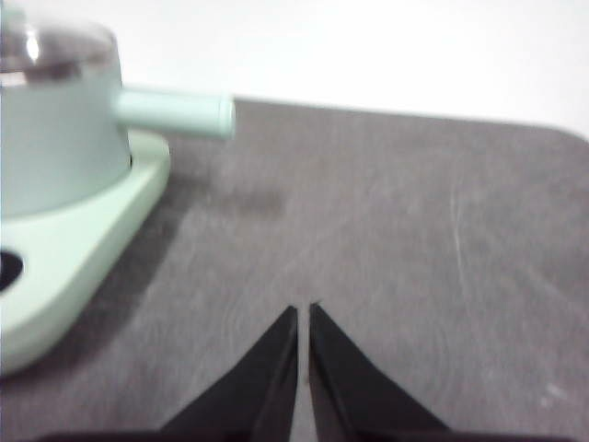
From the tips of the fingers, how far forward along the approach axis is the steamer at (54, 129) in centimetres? 15.1
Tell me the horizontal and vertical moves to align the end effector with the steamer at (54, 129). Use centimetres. left: 15.0, then up: 3.2
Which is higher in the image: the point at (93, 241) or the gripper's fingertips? the point at (93, 241)
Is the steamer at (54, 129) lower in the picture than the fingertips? no
